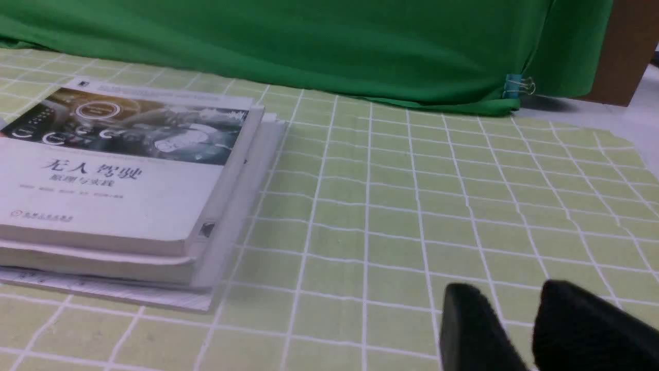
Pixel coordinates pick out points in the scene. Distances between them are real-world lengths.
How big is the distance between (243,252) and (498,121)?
406 millimetres

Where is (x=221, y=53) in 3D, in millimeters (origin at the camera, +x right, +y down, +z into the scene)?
(-146, -179, 643)

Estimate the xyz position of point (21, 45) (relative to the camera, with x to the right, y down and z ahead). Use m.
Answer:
(-0.437, -0.198, 0.677)

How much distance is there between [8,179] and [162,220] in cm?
12.0

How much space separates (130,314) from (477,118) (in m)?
0.47

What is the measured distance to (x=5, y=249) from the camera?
0.957 feet

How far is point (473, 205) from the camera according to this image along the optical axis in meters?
0.43

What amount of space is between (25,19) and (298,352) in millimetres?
648

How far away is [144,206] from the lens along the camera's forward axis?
0.32 meters

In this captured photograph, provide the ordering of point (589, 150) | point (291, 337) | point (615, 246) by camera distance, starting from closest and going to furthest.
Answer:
1. point (291, 337)
2. point (615, 246)
3. point (589, 150)

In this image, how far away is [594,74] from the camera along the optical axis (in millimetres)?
621

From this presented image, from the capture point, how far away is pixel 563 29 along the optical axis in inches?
23.45

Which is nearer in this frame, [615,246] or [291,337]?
[291,337]

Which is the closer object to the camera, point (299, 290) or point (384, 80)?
point (299, 290)

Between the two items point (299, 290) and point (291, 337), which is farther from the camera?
point (299, 290)

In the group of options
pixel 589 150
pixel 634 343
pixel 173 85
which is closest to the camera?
pixel 634 343

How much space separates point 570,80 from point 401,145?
0.28 m

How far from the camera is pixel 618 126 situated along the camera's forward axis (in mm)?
624

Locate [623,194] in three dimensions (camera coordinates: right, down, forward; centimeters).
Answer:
(29.7, 0.9, 46.8)

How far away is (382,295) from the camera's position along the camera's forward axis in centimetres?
31.8

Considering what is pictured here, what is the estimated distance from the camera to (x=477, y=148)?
0.53 meters

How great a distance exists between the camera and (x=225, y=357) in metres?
0.27

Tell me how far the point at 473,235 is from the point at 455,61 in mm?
294
